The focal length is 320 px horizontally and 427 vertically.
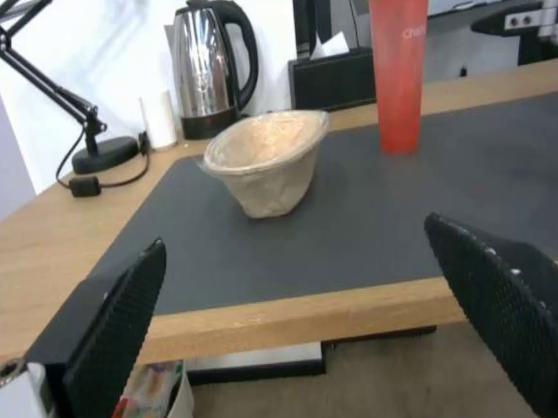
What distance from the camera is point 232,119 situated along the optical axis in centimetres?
77.7

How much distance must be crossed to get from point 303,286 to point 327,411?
1.01 m

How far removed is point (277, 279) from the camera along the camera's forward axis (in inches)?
11.07

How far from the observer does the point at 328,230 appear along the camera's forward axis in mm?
333

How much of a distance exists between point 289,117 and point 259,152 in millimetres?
63

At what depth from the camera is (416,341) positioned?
1.32 m

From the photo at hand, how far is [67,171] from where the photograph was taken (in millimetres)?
936

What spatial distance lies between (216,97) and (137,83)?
29.2 cm

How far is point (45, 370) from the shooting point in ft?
0.21

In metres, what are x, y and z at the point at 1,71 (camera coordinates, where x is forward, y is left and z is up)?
(0.853, 0.776, 0.290)

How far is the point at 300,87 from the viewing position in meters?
0.74

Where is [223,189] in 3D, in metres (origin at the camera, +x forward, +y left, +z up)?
(0.473, 0.082, 0.022)

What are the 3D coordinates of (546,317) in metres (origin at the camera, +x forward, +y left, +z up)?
(0.069, -0.057, -0.017)

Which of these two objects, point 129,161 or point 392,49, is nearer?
point 392,49

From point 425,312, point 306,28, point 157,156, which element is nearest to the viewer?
point 425,312

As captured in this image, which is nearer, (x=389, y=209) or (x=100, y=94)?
(x=389, y=209)

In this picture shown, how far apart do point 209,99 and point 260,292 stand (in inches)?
21.28

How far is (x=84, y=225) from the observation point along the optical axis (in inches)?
17.77

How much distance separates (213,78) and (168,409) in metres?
0.78

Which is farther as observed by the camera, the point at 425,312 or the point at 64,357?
the point at 425,312

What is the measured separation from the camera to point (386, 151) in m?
0.49

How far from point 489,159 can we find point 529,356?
409 millimetres

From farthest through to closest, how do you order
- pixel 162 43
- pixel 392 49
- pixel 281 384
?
pixel 281 384
pixel 162 43
pixel 392 49
